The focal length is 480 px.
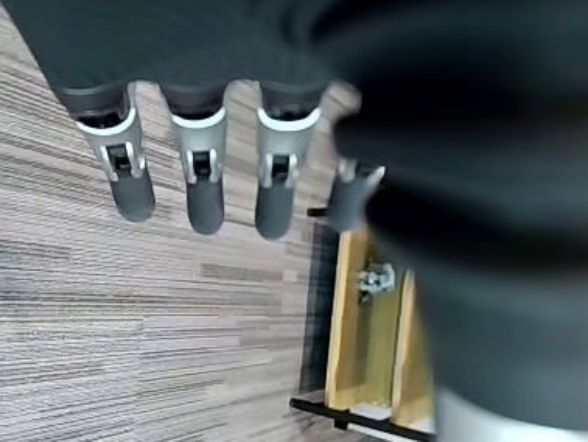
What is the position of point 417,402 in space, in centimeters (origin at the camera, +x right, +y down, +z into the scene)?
(32.4, 47.5, 121.0)

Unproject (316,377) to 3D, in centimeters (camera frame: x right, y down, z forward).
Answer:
(6.6, 45.6, 134.8)

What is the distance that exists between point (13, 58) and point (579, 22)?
74.8 cm

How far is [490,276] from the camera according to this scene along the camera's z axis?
0.201 feet

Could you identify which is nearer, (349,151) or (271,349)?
(349,151)

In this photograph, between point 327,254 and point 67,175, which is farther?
point 327,254

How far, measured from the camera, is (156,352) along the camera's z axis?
86.5 centimetres

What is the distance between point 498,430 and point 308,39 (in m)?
0.066

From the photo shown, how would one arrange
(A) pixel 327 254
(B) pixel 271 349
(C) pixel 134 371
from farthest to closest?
1. (A) pixel 327 254
2. (B) pixel 271 349
3. (C) pixel 134 371

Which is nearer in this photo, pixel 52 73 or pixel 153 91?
pixel 52 73

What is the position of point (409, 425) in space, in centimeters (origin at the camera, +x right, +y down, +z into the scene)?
(29.1, 51.2, 114.9)

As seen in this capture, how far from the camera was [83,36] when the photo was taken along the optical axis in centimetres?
7.6

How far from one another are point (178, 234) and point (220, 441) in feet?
1.562

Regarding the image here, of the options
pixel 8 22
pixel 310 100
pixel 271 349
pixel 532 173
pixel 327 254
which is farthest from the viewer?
pixel 327 254

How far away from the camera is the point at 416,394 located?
1199 millimetres

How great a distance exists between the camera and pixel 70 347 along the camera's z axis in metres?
0.726

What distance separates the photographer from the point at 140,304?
0.837m

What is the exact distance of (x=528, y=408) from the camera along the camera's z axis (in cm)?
7.0

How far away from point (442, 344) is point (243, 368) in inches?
41.52

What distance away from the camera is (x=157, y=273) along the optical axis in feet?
2.853

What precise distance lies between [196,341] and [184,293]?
10.9cm

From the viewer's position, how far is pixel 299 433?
127.4 centimetres
